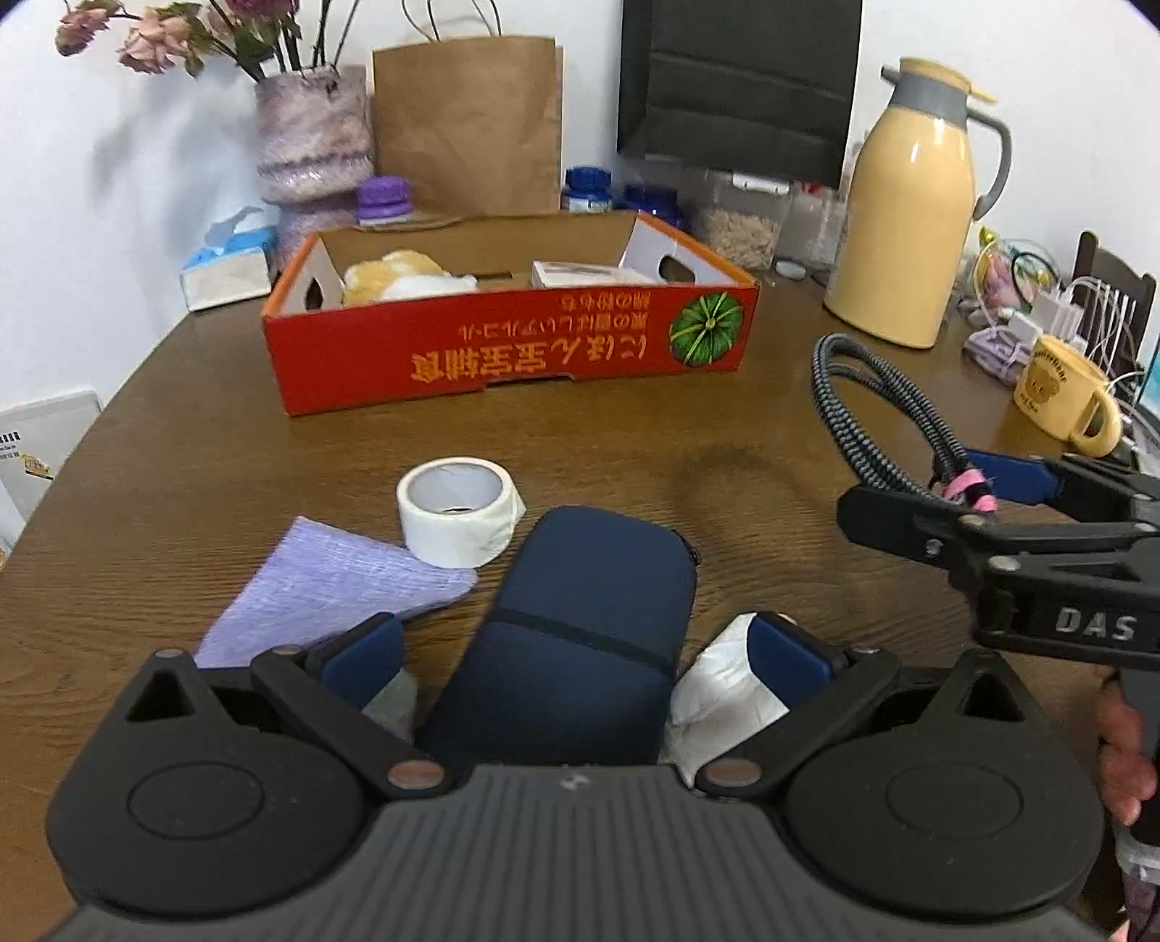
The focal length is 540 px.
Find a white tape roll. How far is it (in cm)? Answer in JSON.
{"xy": [473, 535], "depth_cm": 21.4}
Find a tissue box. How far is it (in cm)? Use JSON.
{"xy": [231, 272], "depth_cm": 45.1}
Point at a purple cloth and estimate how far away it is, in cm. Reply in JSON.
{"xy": [324, 580], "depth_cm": 21.3}
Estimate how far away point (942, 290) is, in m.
0.447
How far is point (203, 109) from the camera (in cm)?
43.1
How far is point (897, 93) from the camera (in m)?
0.365
